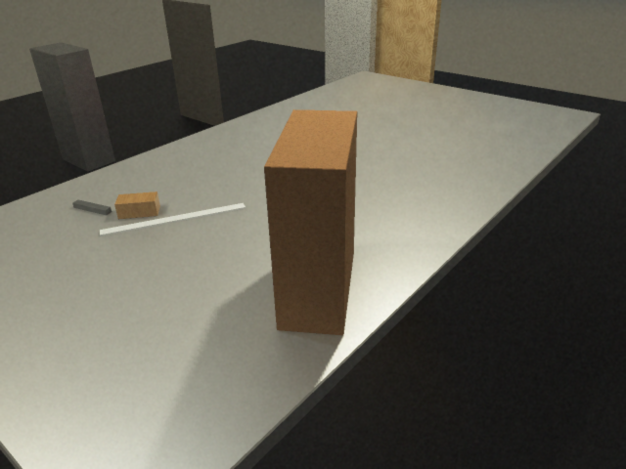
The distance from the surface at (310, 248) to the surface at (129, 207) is 18.8 inches.
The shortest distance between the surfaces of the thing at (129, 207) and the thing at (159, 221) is 0.7 inches.
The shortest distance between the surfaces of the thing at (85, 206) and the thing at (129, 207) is 0.7 inches.
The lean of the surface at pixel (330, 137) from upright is 90°.
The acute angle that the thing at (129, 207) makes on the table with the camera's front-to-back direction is 83°.
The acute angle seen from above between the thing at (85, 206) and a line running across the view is 23°.
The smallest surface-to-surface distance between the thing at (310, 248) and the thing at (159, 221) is 7.2 inches.
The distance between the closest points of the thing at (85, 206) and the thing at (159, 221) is 2.3 inches.
